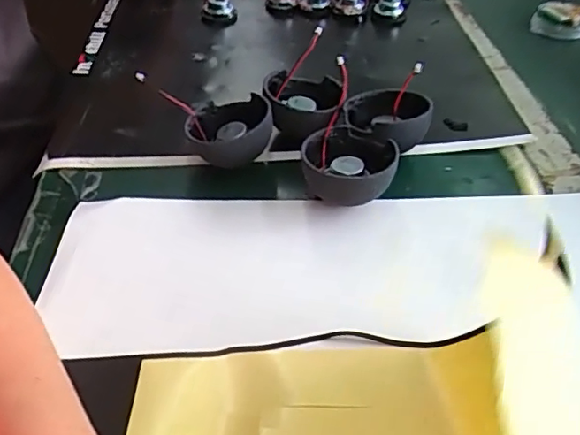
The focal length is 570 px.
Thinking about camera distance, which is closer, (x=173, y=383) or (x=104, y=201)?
(x=173, y=383)

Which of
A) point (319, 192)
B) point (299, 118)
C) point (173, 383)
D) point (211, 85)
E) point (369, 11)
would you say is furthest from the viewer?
point (369, 11)

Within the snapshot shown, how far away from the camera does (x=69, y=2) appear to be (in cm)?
95.2

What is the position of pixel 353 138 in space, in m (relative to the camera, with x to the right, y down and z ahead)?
(0.044, -0.055, 0.397)

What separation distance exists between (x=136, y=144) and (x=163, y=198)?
0.247 ft

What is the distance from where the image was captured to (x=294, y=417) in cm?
26.7

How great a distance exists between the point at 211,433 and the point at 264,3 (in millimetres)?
494

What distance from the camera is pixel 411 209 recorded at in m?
0.38

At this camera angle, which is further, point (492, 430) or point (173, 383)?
point (173, 383)

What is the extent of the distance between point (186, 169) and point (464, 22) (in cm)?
38.4

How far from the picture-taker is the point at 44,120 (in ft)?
2.13

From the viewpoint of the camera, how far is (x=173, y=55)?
55.7 cm

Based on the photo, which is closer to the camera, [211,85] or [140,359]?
[140,359]

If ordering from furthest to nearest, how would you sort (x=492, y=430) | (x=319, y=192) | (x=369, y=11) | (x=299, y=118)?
(x=369, y=11) > (x=299, y=118) > (x=319, y=192) > (x=492, y=430)

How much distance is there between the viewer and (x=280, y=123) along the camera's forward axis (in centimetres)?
42.9

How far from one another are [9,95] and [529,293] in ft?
1.79

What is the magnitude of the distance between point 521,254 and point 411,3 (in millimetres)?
390

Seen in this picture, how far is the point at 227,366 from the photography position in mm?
290

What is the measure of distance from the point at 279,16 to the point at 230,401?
472 millimetres

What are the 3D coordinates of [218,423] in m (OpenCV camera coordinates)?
(-0.033, 0.095, 0.266)

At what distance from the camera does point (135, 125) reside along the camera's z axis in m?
0.45

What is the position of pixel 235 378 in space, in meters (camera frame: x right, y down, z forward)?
(-0.027, 0.080, 0.284)

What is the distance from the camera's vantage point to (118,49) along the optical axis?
22.25 inches
